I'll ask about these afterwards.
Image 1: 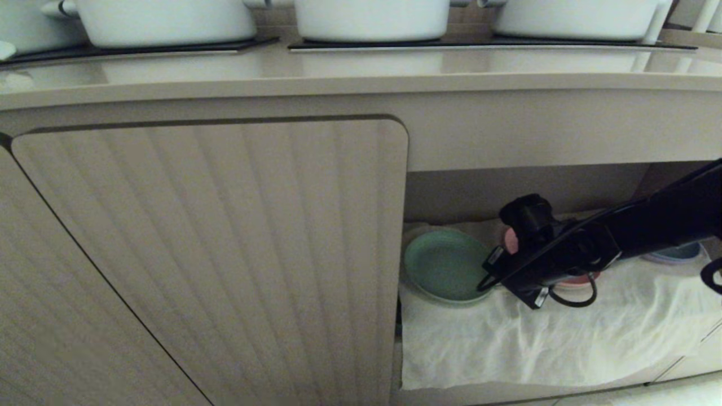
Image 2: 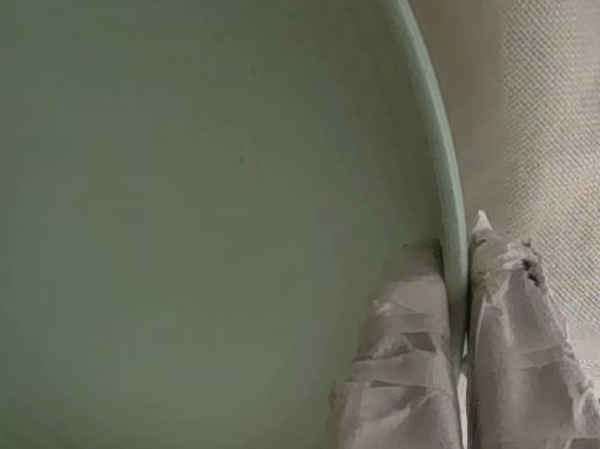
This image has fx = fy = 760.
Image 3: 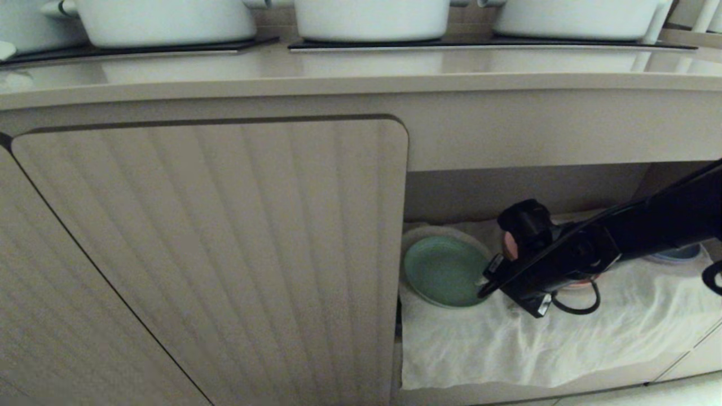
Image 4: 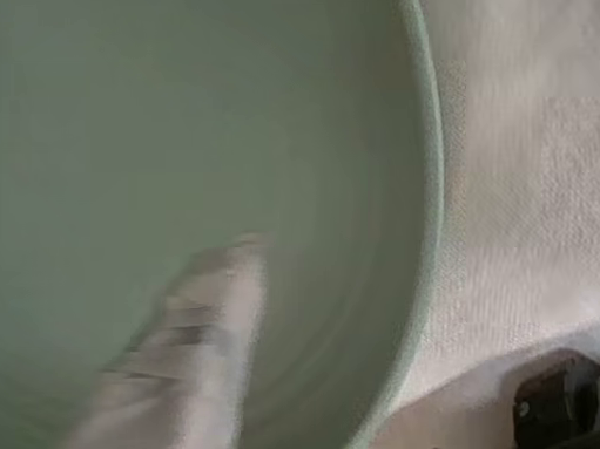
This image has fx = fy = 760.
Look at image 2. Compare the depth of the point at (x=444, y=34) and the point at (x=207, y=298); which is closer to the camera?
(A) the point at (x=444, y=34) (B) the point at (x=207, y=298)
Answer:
(A)
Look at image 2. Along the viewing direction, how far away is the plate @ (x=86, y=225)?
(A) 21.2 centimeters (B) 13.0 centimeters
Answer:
(A)
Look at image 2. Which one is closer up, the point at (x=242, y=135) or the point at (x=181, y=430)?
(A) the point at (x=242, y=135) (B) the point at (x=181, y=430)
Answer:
(A)
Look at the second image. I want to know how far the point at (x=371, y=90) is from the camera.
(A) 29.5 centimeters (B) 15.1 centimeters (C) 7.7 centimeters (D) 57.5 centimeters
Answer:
(B)
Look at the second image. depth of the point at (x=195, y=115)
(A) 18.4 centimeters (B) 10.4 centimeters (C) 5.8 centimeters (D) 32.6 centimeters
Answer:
(A)
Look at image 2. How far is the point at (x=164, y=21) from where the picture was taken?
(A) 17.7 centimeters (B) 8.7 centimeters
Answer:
(A)
